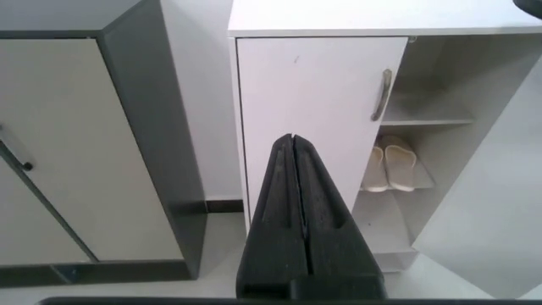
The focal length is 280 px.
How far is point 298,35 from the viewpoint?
374 millimetres

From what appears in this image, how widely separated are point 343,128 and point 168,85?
40.7 centimetres

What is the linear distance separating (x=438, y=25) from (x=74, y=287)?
112.1cm

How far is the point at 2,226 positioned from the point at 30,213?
0.318 feet

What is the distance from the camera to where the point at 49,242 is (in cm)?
67.5

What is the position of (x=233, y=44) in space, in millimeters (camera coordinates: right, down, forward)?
(-51, -155, 377)

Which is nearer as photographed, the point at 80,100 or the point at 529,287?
the point at 80,100

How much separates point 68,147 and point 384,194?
0.88 m

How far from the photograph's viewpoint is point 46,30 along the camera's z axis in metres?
0.36

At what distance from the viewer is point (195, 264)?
837 mm

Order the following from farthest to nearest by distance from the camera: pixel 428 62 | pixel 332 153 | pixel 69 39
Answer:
pixel 428 62
pixel 332 153
pixel 69 39

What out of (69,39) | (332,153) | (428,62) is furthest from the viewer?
(428,62)

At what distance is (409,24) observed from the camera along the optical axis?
1.261ft

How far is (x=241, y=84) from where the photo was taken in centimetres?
41.9

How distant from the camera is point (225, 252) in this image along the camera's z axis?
934 mm

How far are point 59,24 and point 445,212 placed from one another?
839mm

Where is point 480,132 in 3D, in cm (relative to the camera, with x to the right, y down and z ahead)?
(41.7, -4.8, 53.7)

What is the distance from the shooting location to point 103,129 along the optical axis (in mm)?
465

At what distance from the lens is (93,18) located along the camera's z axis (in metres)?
0.40

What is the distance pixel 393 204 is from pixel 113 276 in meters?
0.92

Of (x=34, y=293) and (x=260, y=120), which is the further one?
(x=34, y=293)

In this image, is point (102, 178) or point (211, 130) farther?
point (211, 130)

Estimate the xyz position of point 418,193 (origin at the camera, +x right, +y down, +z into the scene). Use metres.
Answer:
(0.416, 0.103, 0.763)
